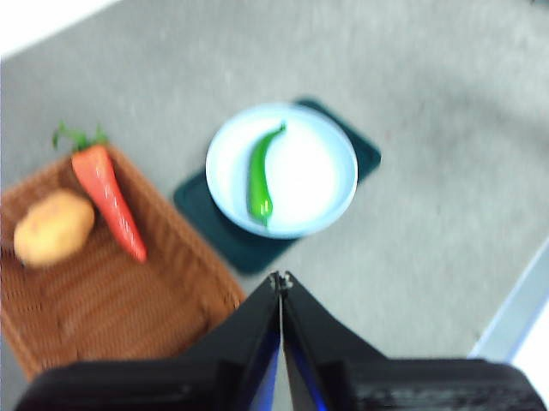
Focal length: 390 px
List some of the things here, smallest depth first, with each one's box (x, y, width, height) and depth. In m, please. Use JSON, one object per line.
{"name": "brown potato", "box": [14, 189, 80, 78], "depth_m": 0.419}
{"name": "brown woven basket", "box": [1, 146, 243, 232], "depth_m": 0.438}
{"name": "red carrot", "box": [52, 122, 95, 141], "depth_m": 0.447}
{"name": "dark green tray", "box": [173, 98, 208, 175], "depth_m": 0.486}
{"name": "green chili pepper", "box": [248, 122, 38, 104], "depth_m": 0.495}
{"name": "white plate", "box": [206, 104, 152, 135], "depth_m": 0.552}

